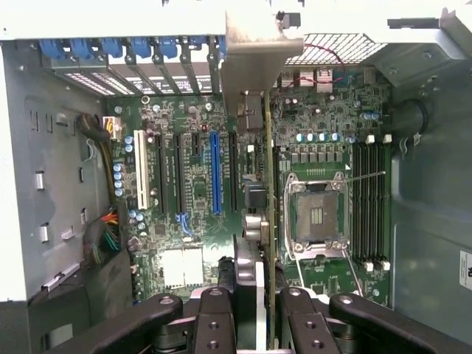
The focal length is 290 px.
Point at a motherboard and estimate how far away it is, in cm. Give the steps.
Position in the image: (187, 167)
Opposite edges: (115, 187), (389, 187)
Apparent size = 389 - 115 = 274 px
Real size ≈ 31.5 cm
Distance = focal length · real size / apparent size = 290 · 31.5 / 274 = 33.3 cm
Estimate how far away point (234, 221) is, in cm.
33.6
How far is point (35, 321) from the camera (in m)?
0.19
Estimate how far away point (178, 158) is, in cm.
32.7
